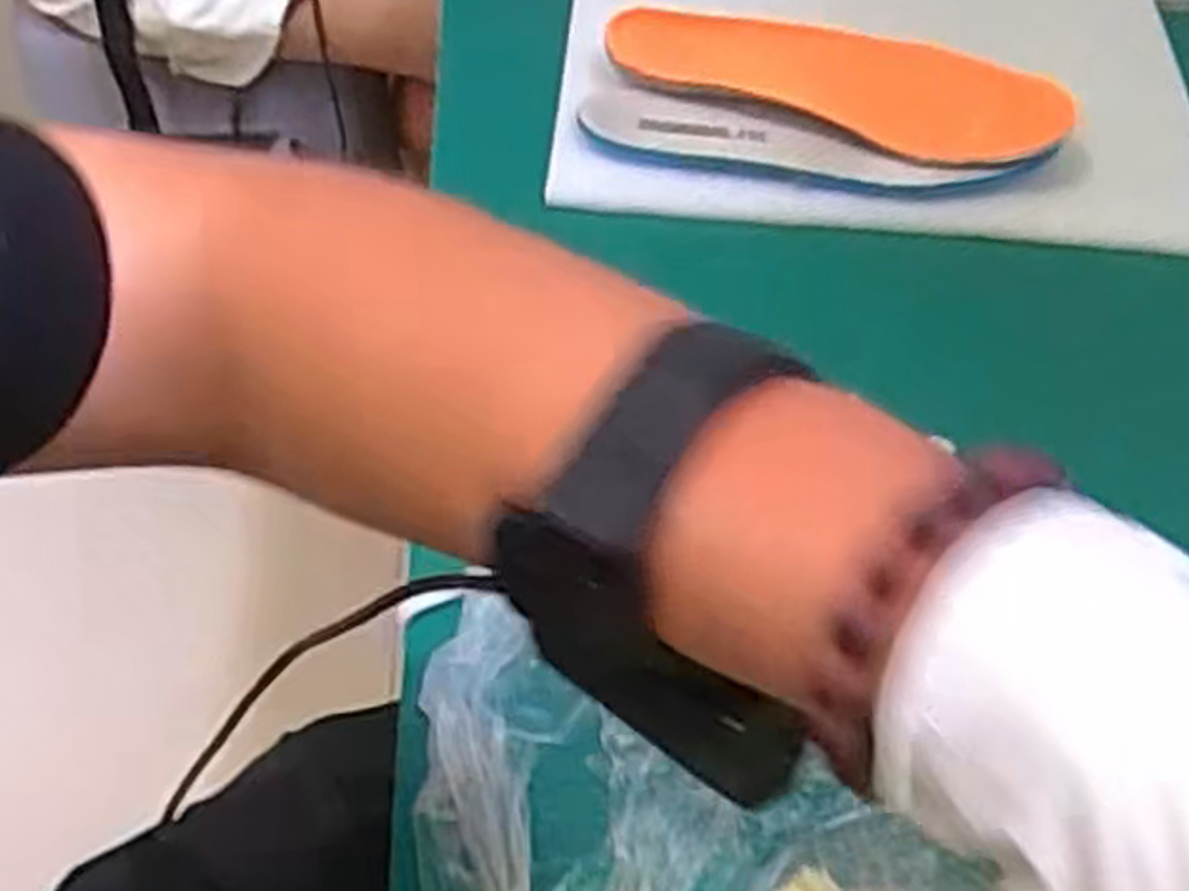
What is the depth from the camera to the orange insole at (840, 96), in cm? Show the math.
Opposite edges: (616, 15), (1065, 143)
Actual size across the view ≈ 25.7 cm
Size in pixels = √((1065 − 616)² + (143 − 15)²) = 467 px
Focal length ≈ 1220 px
Distance = focal length × actual size ÷ size in pixels = 1220 × 25.7 ÷ 467 = 67.1 cm
